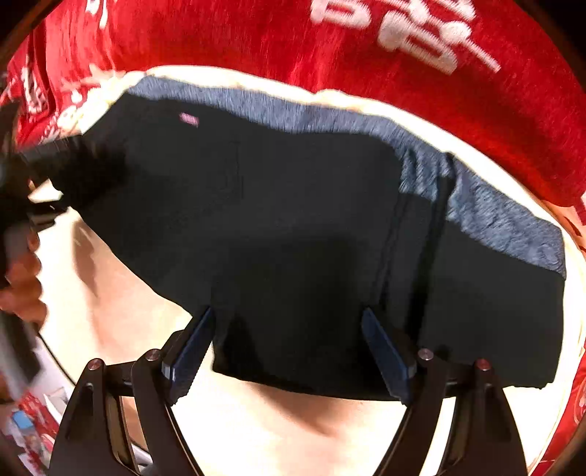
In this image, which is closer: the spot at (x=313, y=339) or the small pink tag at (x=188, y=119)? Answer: spot at (x=313, y=339)
